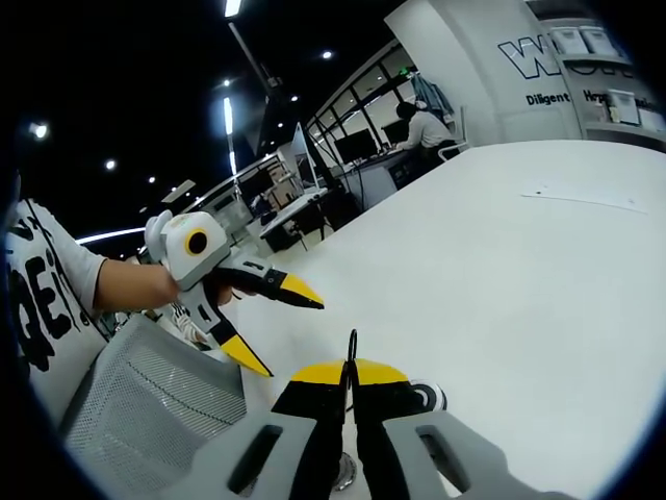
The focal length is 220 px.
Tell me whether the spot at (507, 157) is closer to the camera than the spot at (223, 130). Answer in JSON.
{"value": true}

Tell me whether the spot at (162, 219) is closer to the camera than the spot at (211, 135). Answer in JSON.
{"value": true}

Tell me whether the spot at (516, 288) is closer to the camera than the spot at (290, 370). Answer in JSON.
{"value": true}

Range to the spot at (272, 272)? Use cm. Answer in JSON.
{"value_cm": 22.7}

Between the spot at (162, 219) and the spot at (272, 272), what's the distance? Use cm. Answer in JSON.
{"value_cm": 13.9}

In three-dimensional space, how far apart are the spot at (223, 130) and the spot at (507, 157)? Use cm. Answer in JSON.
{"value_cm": 402.1}

